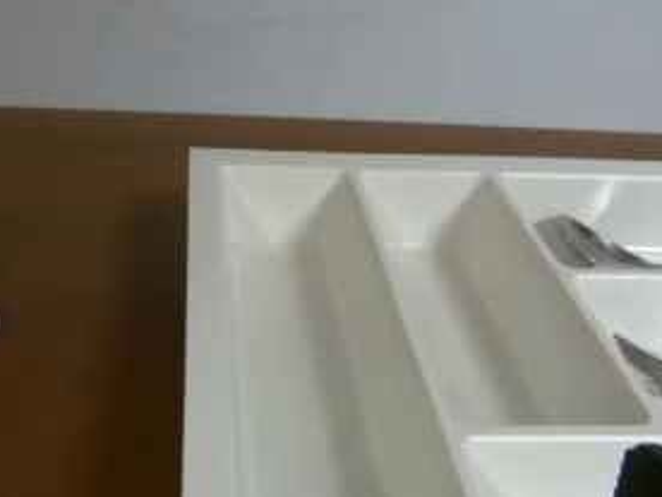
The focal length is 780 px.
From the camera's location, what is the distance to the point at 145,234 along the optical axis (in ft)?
1.477

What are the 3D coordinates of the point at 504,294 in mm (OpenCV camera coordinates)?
(87, 23, 409)

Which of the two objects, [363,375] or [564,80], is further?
[564,80]

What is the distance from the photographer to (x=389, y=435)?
0.331 m

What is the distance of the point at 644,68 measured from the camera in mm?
643

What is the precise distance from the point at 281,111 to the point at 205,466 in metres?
0.409

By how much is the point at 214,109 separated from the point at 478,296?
28.0cm

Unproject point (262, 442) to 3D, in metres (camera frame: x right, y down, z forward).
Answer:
(-0.030, 0.082, 0.332)

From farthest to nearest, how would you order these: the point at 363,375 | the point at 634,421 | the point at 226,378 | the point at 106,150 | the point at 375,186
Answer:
1. the point at 106,150
2. the point at 375,186
3. the point at 363,375
4. the point at 634,421
5. the point at 226,378

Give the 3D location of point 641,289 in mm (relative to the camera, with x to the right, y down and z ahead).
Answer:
(148, 19, 391)

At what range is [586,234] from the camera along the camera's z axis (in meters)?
0.475

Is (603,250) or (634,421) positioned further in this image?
(603,250)

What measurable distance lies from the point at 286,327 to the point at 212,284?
74mm

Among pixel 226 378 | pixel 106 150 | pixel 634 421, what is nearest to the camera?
pixel 226 378

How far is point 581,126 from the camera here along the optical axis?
2.173ft

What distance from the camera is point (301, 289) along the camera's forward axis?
1.400ft

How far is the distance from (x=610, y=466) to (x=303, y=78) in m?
0.396

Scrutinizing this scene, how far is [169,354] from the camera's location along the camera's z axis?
0.367 meters

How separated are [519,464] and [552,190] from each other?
22.1 centimetres

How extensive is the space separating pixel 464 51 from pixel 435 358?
30.9 centimetres

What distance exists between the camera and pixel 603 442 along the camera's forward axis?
0.289 meters

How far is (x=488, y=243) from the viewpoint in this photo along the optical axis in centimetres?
43.6

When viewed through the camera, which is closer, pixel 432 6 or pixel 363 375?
pixel 363 375
